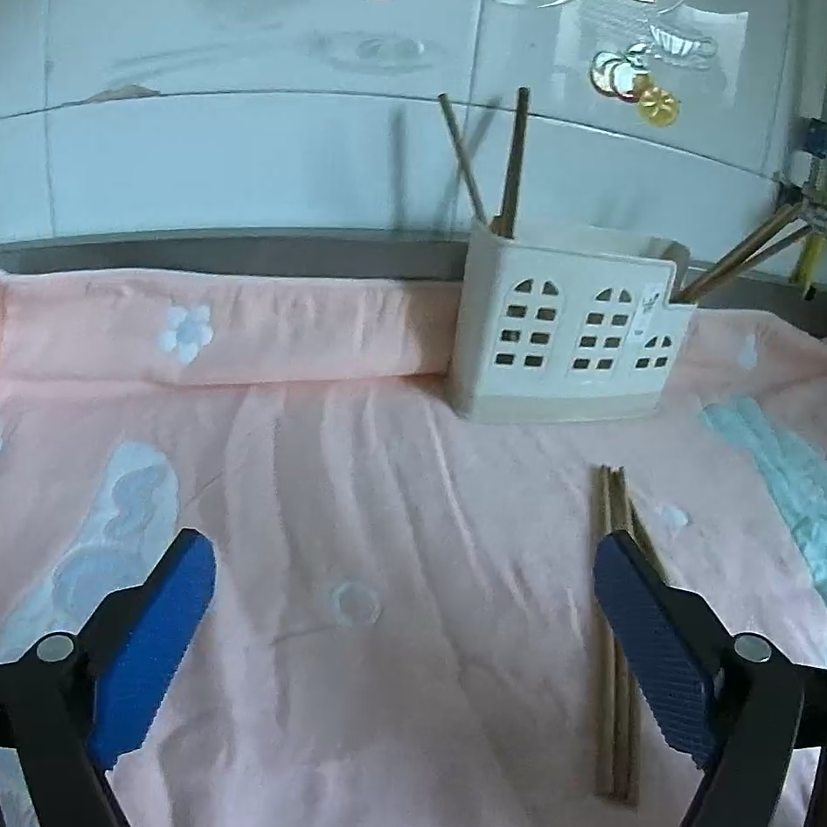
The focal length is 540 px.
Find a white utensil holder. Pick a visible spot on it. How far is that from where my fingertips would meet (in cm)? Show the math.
Where the fingertips would meet: at (402, 531), depth ≈ 13.1 cm
White utensil holder: at (571, 329), depth ≈ 37.3 cm
Ahead = object depth − fingertip depth = 37.3 − 13.1 = 24.2 cm
Right of the fingertips ≈ 12.1 cm
Down from the fingertips ≈ -7.9 cm
Straight-line distance = √(ahead² + right² + down²) = √(24.2² + 12.1² + (-7.9)²) = 28.2 cm
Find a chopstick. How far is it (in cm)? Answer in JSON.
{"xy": [449, 115], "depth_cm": 33.9}
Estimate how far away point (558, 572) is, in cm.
28.8
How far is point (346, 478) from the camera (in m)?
0.337
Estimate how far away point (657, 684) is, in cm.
7.7
